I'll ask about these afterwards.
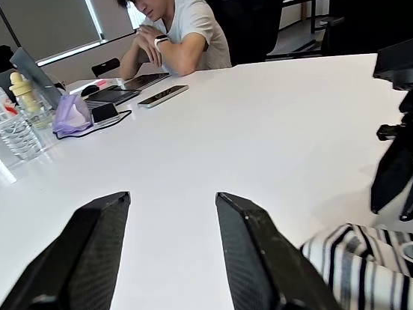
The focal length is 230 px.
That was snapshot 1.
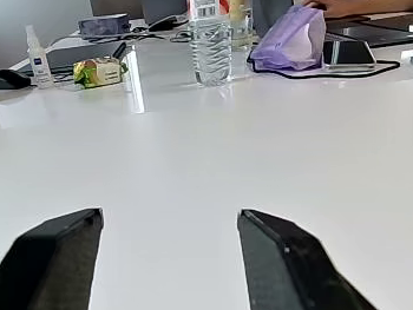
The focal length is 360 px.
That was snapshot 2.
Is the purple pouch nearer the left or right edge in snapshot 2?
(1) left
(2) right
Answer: 2
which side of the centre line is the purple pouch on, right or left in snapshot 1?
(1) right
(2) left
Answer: 2
